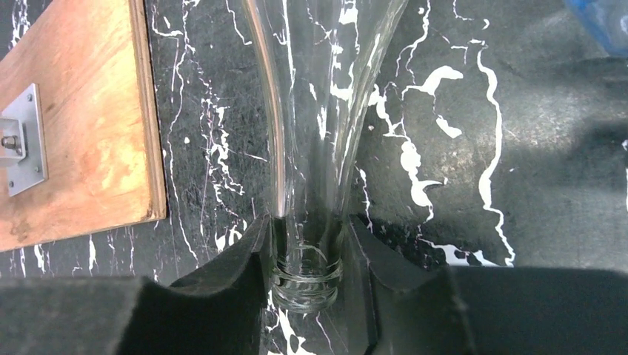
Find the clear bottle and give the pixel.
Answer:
[320,89]

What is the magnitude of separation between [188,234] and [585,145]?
0.215 metres

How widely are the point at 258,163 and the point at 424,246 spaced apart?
0.327 ft

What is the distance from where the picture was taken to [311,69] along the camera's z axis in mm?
118

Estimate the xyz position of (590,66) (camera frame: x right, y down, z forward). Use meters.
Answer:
(0.092, -0.038, 0.106)

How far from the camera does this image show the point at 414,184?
0.453 ft

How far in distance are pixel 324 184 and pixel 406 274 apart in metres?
0.059

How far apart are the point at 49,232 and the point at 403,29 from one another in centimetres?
36.5

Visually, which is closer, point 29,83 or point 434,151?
point 434,151

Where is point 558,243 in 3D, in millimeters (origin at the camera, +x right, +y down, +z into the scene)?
(86, 22, 112)

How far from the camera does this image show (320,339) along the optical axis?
0.537 ft

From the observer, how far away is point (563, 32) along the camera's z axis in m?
0.110

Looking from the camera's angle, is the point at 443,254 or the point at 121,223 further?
the point at 121,223

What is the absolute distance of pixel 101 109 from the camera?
255mm

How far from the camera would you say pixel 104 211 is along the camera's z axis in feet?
0.834

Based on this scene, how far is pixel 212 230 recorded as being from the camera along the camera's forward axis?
20.6cm

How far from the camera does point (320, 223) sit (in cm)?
13.1

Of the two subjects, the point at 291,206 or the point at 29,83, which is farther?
the point at 29,83
